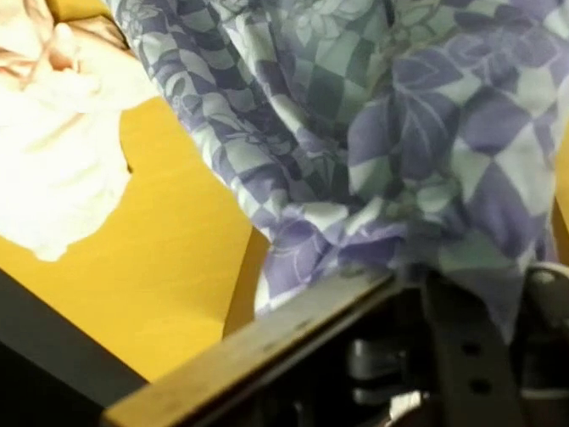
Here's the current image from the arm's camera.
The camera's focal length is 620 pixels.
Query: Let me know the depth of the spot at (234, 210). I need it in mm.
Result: 844 mm.
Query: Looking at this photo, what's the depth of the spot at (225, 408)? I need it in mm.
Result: Its depth is about 93 mm.
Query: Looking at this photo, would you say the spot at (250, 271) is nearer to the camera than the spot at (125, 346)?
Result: yes
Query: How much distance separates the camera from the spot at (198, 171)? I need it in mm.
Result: Looks like 788 mm.
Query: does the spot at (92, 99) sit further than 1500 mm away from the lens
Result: no
